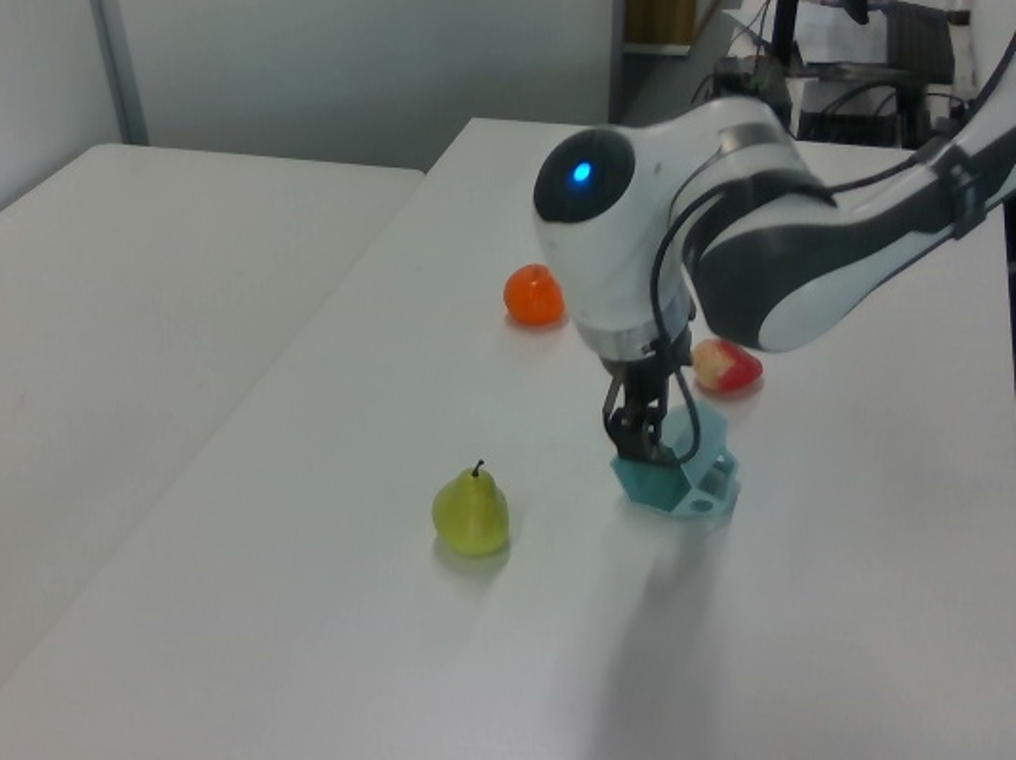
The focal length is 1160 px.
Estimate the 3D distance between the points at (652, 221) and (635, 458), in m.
0.265
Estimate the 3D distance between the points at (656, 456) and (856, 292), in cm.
31.2
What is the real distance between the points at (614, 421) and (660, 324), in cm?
11.7
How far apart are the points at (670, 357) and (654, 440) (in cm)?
10.2
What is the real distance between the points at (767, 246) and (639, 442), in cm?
26.5
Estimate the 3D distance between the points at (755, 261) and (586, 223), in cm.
10.7
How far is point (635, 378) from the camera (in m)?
0.912
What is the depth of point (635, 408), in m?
0.934
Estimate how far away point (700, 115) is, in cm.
76.5
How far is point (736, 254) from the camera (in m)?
0.716
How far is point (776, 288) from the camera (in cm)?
70.4
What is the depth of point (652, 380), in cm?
91.4
